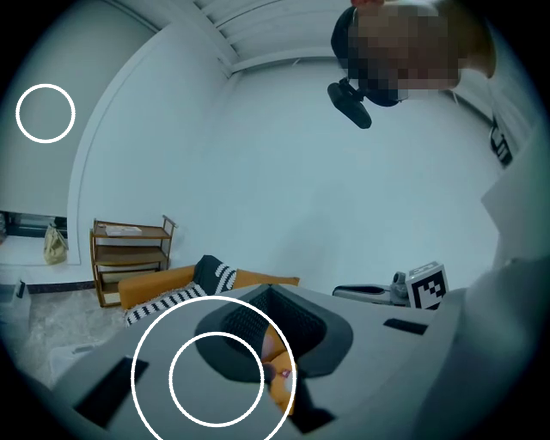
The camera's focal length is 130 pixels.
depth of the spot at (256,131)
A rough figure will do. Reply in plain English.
It's about 93 cm away.

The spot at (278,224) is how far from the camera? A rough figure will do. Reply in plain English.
Roughly 81 cm from the viewpoint.

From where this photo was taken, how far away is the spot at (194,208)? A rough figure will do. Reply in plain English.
109 cm, roughly.

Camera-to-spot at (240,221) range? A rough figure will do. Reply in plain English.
Roughly 91 cm from the viewpoint.

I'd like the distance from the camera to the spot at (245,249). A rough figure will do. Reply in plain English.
It's about 87 cm away.

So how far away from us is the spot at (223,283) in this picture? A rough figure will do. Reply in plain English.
Its depth is about 82 cm.

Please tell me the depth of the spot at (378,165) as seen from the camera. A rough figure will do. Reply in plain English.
Its depth is about 62 cm.

